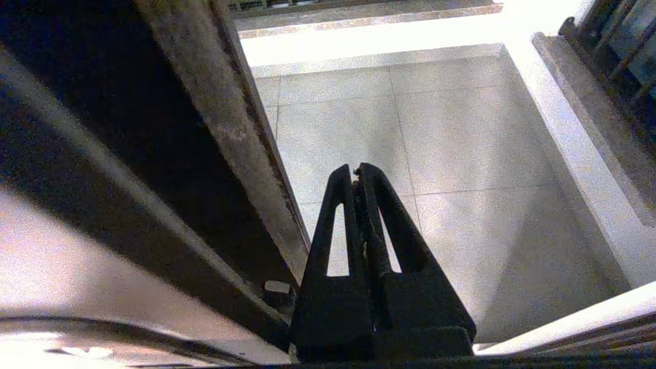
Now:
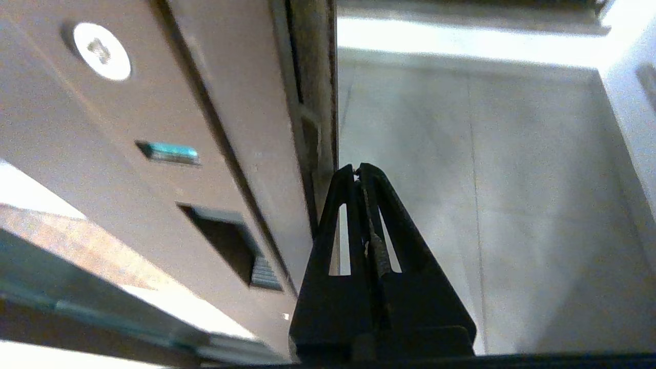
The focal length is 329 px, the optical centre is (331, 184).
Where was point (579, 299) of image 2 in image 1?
[519, 263]
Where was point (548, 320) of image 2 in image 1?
[494, 290]
